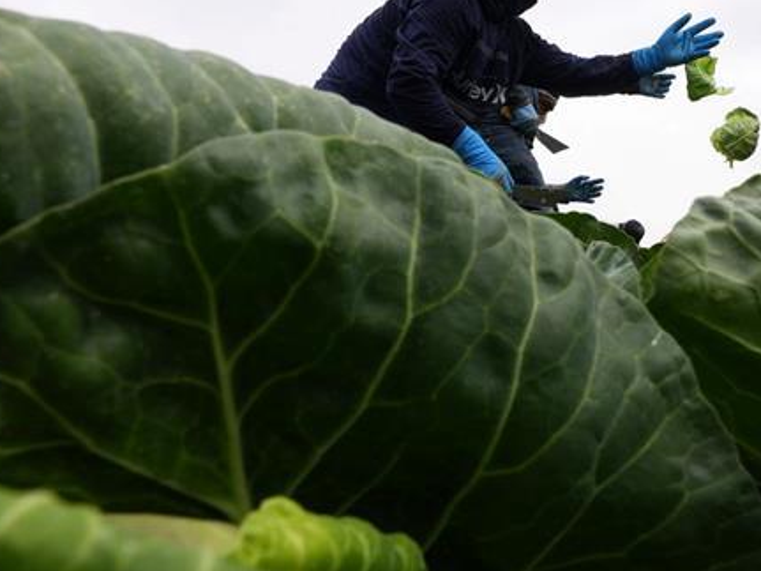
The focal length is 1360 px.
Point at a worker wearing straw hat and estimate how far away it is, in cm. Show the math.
Pixel: (488, 39)
Endpoints: (318, 78), (714, 22)
Span in pixels = sqrt((714 - 318)^2 + (78 - 22)^2) = 400 px
Physical span: about 103.4 cm
Depth = focal length * physical span / span in pixels = 1360 * 103.4 / 400 = 351.6 cm
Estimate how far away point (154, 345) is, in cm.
78.8
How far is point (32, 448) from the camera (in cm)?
76.8
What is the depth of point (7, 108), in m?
0.772
